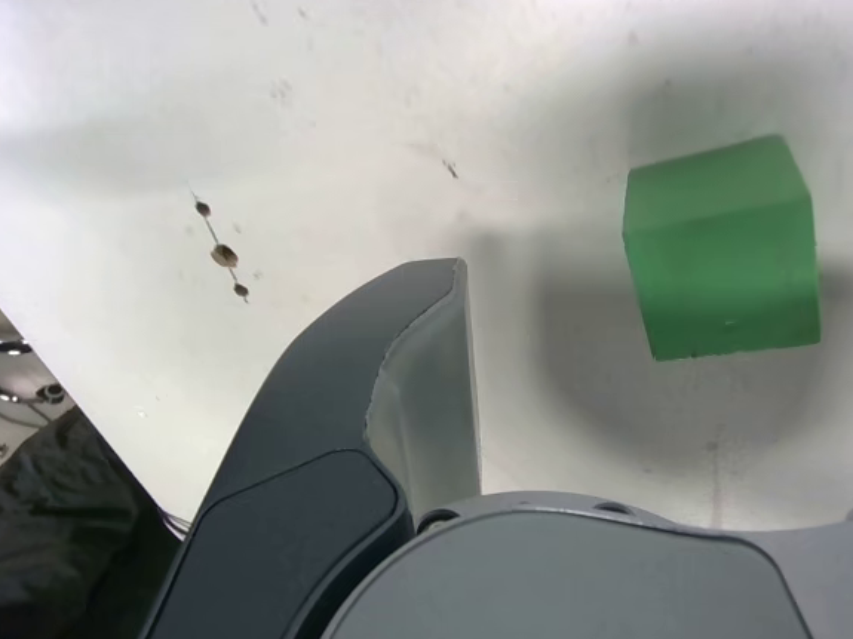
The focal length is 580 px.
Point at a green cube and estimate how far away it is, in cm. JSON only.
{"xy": [717, 221], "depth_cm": 12.9}
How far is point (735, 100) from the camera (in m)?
0.149
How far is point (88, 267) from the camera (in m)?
0.257
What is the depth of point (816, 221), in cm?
16.1
